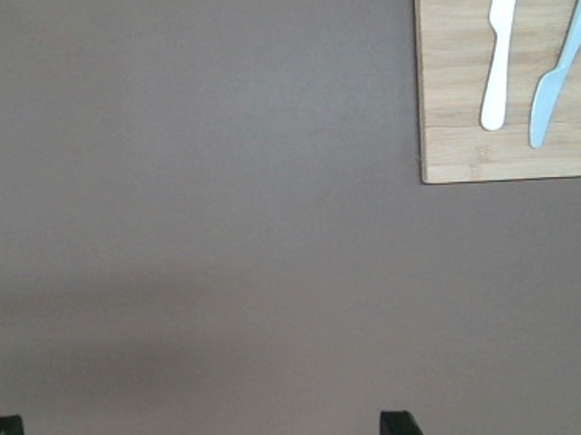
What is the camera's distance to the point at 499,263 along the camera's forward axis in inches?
24.92

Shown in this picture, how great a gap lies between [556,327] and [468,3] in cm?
34.1

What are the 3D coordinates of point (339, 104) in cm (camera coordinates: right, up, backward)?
(4.8, 11.3, -60.6)

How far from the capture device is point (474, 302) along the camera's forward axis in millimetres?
634

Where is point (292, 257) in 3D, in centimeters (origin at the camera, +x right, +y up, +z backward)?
(0.1, -4.0, -61.2)

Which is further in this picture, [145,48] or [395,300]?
[395,300]

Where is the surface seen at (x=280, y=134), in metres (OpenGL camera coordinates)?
(-0.011, 0.083, -0.602)

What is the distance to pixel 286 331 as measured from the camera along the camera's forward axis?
0.617 m

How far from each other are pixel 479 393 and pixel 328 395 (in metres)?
0.157

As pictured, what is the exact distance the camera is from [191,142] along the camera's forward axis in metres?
0.594

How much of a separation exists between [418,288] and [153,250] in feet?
0.894

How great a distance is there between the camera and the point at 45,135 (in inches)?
22.81

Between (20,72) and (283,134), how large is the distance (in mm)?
268

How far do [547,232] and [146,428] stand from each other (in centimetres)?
45.7

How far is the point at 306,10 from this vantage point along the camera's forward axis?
0.596 m

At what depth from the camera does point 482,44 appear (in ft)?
1.975

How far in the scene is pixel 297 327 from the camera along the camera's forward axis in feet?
2.028

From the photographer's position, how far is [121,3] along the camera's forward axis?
1.895 feet

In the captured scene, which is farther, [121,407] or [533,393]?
[533,393]

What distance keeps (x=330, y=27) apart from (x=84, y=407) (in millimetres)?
459

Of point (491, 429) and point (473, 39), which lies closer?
point (473, 39)
